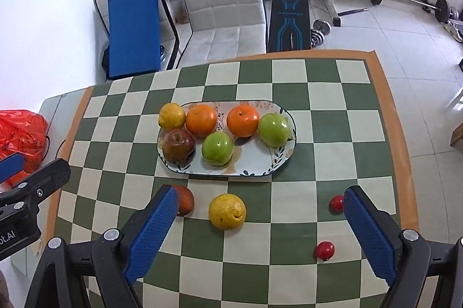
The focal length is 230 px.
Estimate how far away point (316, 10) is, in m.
1.862
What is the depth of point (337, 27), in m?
1.693
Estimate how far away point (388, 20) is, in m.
1.740
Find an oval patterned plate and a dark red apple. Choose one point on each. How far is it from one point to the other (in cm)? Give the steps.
Oval patterned plate: at (254, 158), depth ≈ 42.0 cm
Dark red apple: at (179, 147), depth ≈ 38.7 cm
Gap in the image plane ≈ 13.6 cm
Depth gap = 42.0 - 38.7 = 3.3 cm
Distance = sqrt(gap in the image plane^2 + depth gap^2) = sqrt(13.6^2 + 3.3^2) = 14.0 cm
